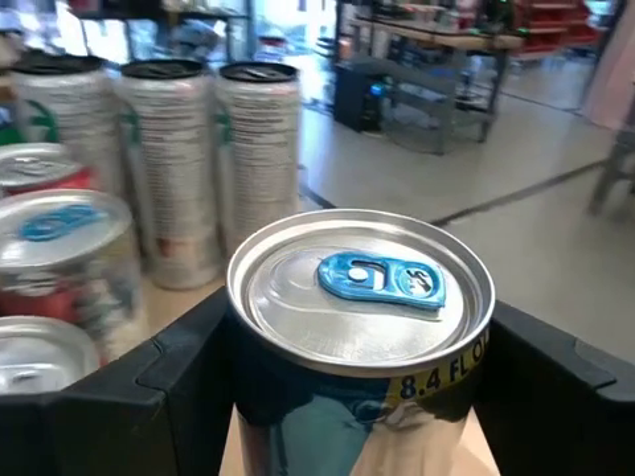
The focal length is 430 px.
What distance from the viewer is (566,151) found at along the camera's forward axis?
343.2cm

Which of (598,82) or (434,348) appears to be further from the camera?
(598,82)

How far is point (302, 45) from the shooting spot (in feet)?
15.491

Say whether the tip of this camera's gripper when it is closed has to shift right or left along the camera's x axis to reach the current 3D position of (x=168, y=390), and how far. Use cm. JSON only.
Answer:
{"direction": "left", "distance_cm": 3.2}

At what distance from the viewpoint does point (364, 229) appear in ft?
0.339

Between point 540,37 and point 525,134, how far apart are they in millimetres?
2102

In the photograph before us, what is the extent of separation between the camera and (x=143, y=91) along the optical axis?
24.8cm

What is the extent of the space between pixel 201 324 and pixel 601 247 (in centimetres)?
263.4

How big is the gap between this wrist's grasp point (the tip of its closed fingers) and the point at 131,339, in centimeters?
10.1

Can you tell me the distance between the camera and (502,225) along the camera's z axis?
7.870 feet

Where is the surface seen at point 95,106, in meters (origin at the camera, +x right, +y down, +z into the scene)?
(-0.134, -0.079, 0.258)

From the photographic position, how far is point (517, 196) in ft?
8.884

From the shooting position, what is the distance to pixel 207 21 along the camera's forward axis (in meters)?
3.961

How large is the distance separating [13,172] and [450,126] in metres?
3.385

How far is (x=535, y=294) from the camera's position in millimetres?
1906

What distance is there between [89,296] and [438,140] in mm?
3438

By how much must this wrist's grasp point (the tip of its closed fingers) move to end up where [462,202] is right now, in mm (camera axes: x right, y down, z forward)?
(869, -231, 2498)

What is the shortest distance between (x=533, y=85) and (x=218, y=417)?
18.896ft

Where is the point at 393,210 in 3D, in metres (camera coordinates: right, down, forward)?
(0.440, -0.158, 2.495)

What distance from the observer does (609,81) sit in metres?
3.741

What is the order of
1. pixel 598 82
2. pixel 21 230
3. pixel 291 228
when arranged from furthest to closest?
pixel 598 82 → pixel 21 230 → pixel 291 228

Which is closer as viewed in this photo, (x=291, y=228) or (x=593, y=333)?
(x=291, y=228)

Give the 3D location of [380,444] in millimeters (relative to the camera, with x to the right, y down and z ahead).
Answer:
(11, 35, 73)

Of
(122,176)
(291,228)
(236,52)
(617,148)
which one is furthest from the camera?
(236,52)

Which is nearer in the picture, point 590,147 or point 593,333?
point 593,333

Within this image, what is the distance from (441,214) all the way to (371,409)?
2.507 metres

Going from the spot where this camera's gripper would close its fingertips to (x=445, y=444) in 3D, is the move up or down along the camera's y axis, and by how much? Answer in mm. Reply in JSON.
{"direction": "down", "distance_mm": 22}
